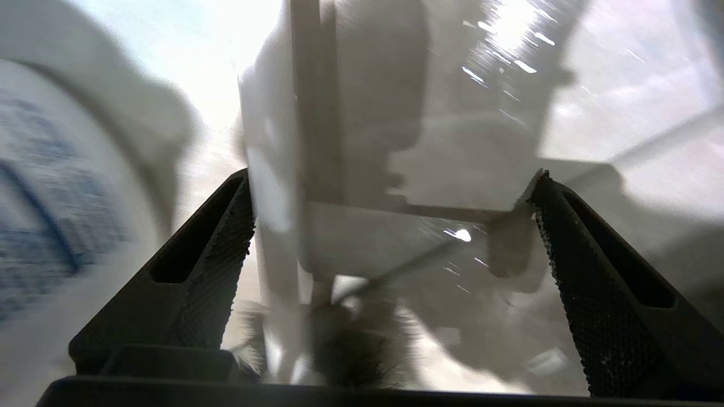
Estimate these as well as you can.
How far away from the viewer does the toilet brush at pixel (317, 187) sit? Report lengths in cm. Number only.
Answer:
13.2
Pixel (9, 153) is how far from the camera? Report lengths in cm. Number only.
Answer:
10.2
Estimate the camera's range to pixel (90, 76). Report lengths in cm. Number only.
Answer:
11.9
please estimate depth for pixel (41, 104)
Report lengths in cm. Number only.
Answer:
11.6
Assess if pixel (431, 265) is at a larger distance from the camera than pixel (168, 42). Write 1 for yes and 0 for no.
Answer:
1
